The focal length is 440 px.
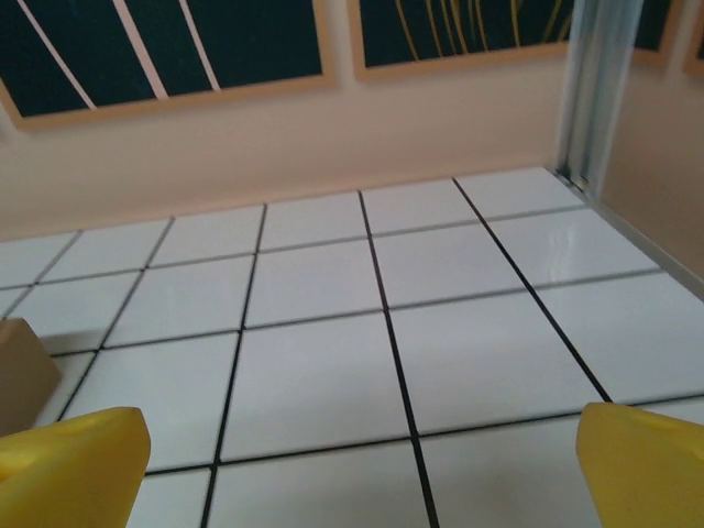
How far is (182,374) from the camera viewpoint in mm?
269

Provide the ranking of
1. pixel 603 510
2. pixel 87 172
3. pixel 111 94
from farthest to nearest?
pixel 87 172, pixel 111 94, pixel 603 510

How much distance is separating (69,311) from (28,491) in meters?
0.33

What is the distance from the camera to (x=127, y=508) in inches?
3.41

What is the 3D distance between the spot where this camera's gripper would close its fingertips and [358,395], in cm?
15.1

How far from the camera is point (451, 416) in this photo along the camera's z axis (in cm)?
22.2

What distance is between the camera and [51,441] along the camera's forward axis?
0.07 meters

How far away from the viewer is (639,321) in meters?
0.26

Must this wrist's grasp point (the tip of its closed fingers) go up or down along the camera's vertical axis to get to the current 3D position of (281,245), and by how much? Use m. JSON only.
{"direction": "up", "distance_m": 0.054}

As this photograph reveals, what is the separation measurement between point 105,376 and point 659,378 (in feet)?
1.06

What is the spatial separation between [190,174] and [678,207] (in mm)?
469

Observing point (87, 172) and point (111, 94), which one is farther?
point (87, 172)

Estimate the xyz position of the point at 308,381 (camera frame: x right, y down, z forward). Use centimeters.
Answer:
(-2.5, 6.5, 25.3)

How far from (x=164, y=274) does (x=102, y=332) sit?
73 millimetres

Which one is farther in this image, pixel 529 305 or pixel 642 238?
pixel 642 238

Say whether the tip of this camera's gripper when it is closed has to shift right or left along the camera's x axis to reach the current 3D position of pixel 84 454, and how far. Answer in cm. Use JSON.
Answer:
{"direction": "left", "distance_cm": 4.8}

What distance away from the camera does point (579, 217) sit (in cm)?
36.6

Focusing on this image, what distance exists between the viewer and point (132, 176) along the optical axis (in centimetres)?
47.2

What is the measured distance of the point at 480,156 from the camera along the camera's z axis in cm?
49.0

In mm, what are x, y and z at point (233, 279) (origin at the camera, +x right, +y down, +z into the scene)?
(-95, 9, 350)

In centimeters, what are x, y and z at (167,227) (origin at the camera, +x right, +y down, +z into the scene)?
(-18.8, -4.2, 44.3)

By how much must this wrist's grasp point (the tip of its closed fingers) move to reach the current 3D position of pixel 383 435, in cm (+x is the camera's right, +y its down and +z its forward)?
(1.4, 4.9, 12.4)

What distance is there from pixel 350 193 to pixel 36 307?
0.30m

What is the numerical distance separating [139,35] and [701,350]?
1.641 feet

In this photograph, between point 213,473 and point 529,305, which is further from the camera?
point 529,305

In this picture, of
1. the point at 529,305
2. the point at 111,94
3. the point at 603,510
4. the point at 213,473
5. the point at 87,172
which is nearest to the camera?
the point at 603,510

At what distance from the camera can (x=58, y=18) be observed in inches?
15.39
